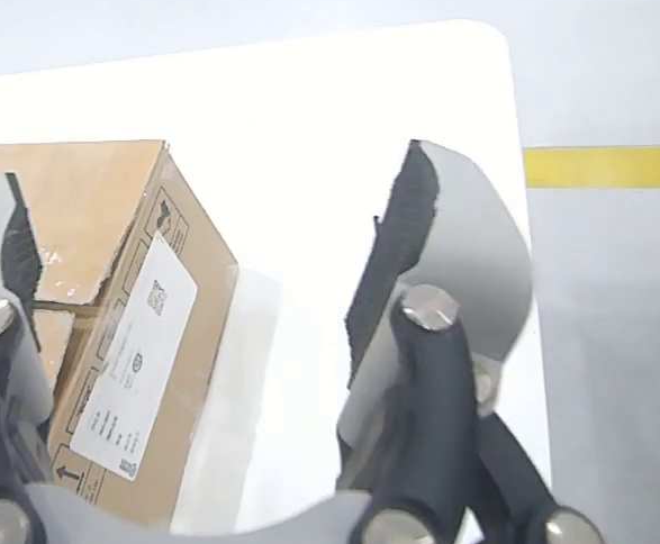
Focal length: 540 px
Q: Work out which of the surface at <179, 227> and the surface at <653, 397> is closer to the camera.
A: surface at <179, 227>
Q: Work out which of the surface at <328, 518> and the surface at <107, 342> is closer to the camera.
A: surface at <328, 518>
Q: Work out which of the surface at <33, 16> and the surface at <295, 458> is closer to the camera.
A: surface at <295, 458>
